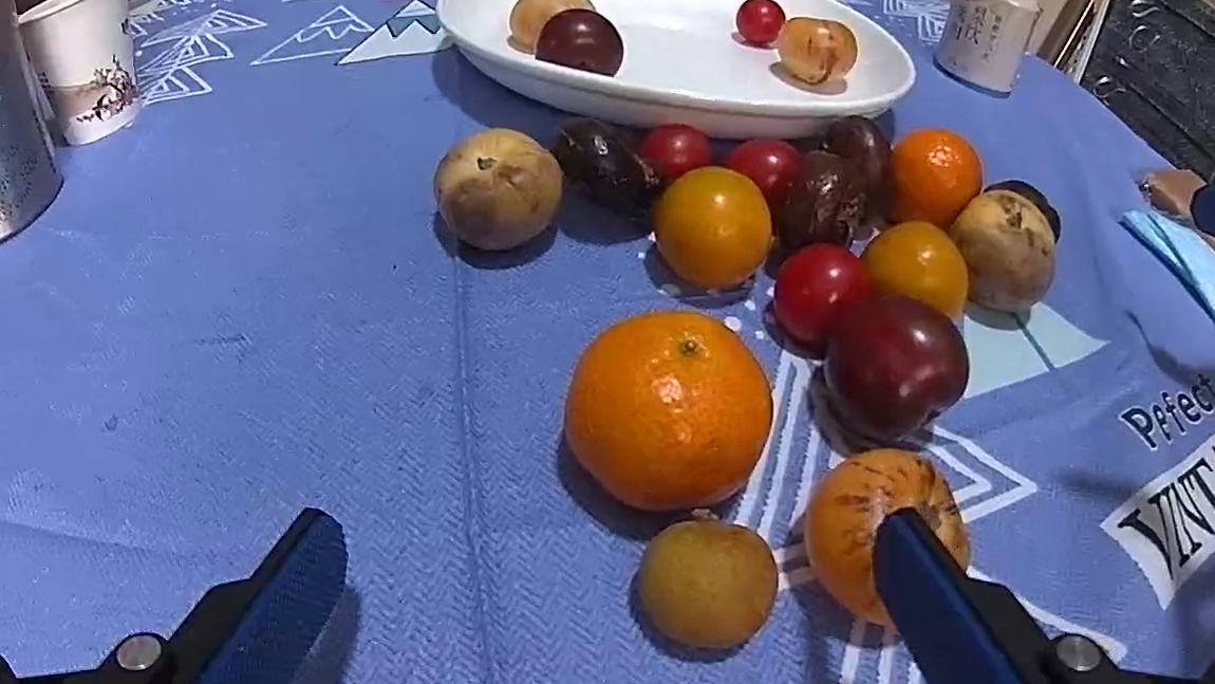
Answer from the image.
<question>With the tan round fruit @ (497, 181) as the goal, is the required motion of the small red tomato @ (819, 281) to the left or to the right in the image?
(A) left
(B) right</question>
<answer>A</answer>
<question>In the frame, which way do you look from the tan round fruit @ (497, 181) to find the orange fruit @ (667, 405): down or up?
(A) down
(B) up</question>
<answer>A</answer>
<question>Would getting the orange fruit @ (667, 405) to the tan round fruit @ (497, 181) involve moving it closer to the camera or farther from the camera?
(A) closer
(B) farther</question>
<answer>B</answer>
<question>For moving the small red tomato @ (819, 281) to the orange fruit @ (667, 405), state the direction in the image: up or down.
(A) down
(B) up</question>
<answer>A</answer>
